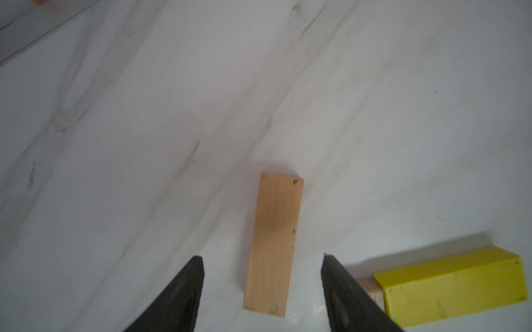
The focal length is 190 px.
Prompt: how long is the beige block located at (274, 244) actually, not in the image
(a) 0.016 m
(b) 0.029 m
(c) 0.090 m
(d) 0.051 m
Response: (c)

